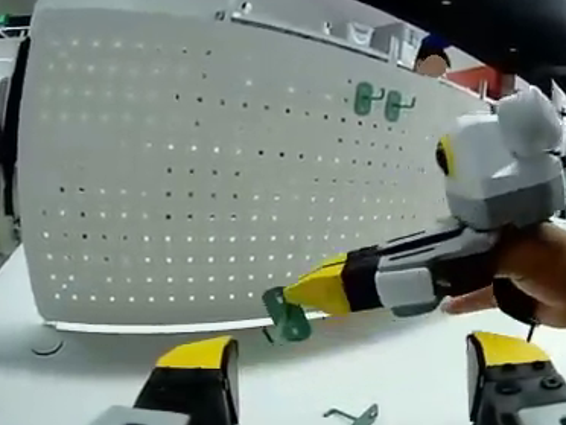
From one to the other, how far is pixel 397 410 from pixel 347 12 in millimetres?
3429

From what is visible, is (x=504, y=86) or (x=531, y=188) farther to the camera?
(x=504, y=86)

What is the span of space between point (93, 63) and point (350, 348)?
17.85 inches

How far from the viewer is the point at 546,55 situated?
2.884 metres

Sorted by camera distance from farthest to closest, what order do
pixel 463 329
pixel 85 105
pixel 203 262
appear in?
pixel 463 329
pixel 203 262
pixel 85 105

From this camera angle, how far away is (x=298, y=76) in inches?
14.02

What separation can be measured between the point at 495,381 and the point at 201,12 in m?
2.999

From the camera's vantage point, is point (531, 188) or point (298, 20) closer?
point (531, 188)

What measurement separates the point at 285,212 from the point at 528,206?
0.966 ft

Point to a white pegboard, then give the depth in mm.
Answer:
(195, 172), 347 mm

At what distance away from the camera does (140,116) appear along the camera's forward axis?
12.18 inches

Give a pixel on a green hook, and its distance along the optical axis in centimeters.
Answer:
(288,320), 21.1 centimeters

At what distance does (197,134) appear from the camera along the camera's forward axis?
0.337m

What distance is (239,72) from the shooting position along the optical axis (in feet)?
1.089

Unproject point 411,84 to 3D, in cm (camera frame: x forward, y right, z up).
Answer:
(41.3, 18.1, 18.6)

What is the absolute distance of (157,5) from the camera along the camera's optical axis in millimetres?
2194

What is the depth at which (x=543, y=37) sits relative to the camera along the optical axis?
252.3cm

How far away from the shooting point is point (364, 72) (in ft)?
1.256

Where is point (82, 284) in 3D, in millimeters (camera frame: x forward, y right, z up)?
(330, -247, -89)
